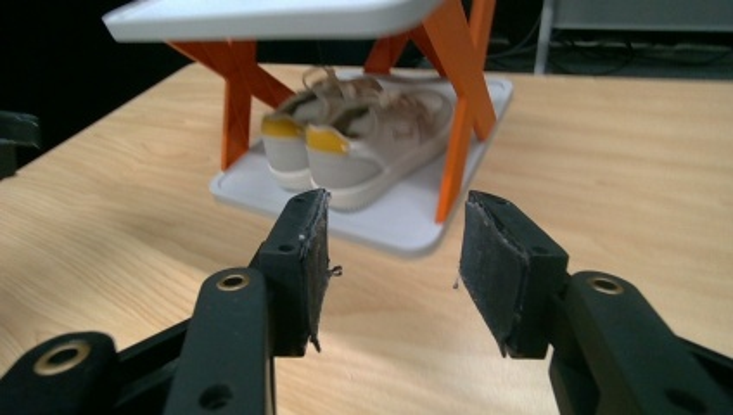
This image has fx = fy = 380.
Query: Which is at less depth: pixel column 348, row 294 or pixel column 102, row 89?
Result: pixel column 348, row 294
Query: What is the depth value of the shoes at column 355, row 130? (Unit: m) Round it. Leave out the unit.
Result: 0.29
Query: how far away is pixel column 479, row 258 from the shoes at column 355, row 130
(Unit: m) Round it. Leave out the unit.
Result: 0.21
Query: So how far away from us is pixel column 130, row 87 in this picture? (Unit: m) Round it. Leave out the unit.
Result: 1.17
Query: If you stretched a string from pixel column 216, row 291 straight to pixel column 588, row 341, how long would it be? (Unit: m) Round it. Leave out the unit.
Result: 0.06
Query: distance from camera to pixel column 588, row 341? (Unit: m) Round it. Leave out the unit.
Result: 0.06
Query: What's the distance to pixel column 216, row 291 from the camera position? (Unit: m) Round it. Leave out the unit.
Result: 0.07
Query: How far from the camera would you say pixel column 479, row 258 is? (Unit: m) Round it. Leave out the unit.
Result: 0.09
